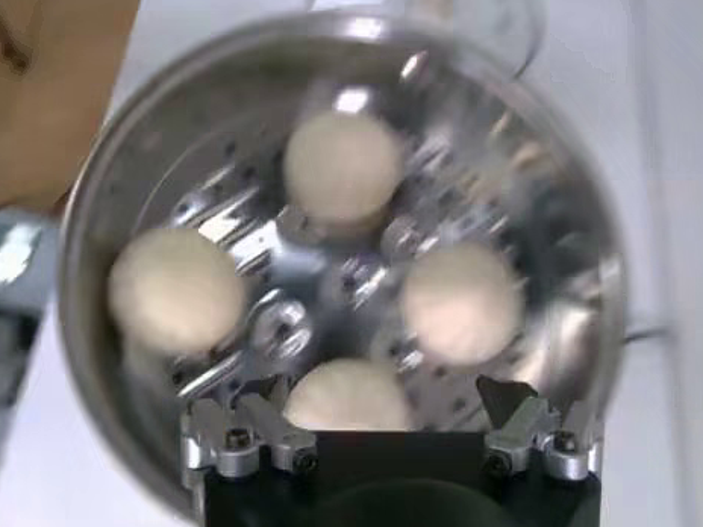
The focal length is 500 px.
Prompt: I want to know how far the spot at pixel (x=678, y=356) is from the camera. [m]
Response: It's 0.481 metres away.

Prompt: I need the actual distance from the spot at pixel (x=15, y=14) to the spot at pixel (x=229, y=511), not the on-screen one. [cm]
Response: 173.8 centimetres

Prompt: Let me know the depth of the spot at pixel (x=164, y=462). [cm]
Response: Close to 25.1 centimetres.

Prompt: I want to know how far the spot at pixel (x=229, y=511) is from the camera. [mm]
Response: I'd estimate 129 millimetres.

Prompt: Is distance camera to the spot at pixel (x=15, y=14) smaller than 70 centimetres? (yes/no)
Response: No

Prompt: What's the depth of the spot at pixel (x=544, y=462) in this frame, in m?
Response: The depth is 0.151 metres.

